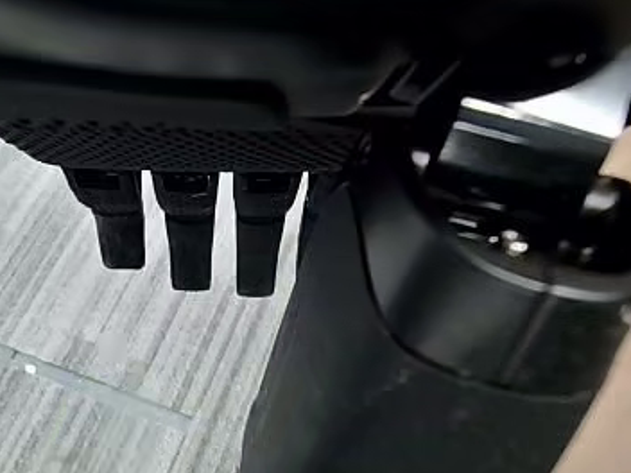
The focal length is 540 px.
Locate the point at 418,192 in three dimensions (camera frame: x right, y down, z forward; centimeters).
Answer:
(1.0, -0.4, 5.8)

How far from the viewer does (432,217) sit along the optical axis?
56mm

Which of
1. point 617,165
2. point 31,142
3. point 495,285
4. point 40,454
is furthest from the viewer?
point 40,454

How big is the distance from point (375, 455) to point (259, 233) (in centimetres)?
10.2

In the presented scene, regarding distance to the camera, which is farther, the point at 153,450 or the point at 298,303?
the point at 153,450

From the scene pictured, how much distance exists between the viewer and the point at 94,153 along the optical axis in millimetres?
83

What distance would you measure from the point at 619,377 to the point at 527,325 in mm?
340

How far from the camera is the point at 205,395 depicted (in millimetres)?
536

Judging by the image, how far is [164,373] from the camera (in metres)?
0.542

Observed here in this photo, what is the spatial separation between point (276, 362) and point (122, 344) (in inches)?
20.73

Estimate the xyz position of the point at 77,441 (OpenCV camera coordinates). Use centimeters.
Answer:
(-23.2, 20.1, 49.6)

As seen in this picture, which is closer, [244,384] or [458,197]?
[458,197]

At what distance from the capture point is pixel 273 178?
121mm

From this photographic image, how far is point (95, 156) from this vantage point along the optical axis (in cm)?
8.4

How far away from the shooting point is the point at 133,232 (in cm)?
16.5

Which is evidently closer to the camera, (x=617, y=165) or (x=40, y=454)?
(x=617, y=165)

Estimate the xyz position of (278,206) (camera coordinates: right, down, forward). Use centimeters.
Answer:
(-1.0, -0.8, 14.2)

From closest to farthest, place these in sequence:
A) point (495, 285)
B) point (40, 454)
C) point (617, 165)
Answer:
1. point (495, 285)
2. point (617, 165)
3. point (40, 454)

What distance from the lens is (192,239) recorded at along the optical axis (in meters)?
0.169

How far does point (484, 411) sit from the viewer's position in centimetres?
5.7

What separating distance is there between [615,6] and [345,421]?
0.048 metres

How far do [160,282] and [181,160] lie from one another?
1.760 ft
